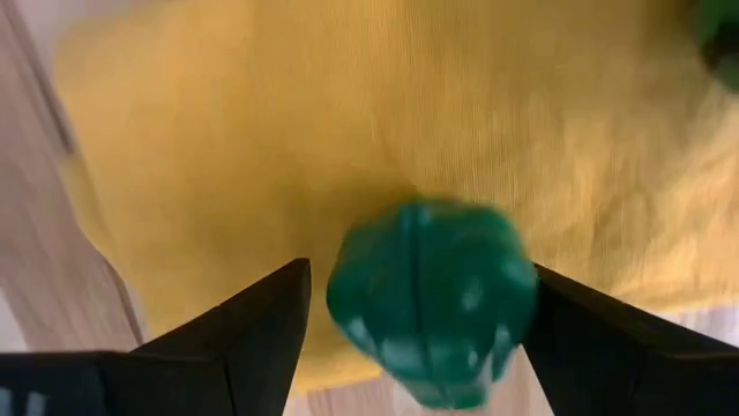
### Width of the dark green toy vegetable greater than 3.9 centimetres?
yes

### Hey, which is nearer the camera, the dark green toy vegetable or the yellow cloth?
the dark green toy vegetable

